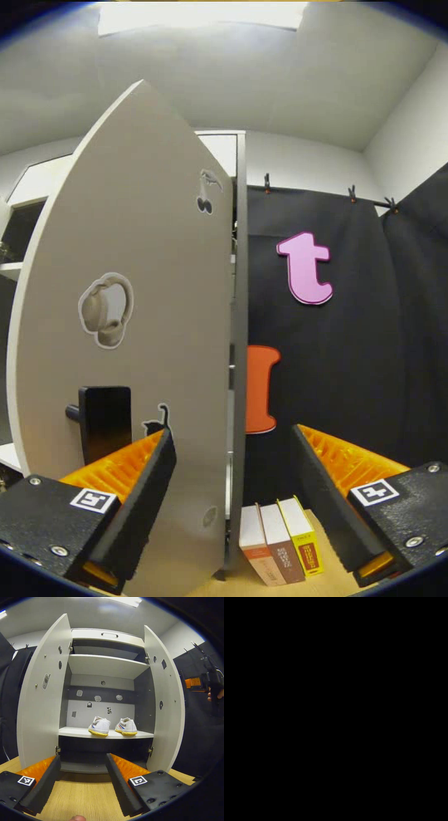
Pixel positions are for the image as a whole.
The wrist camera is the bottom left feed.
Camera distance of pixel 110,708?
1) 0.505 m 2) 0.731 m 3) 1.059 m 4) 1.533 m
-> 2) 0.731 m
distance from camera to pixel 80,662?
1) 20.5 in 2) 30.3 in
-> 1) 20.5 in
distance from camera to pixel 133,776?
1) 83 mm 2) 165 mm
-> 1) 83 mm
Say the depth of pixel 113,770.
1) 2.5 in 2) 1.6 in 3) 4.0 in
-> 3) 4.0 in
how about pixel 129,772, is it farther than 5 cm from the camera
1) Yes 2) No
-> 1) Yes
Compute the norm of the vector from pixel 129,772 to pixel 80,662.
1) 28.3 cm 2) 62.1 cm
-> 2) 62.1 cm
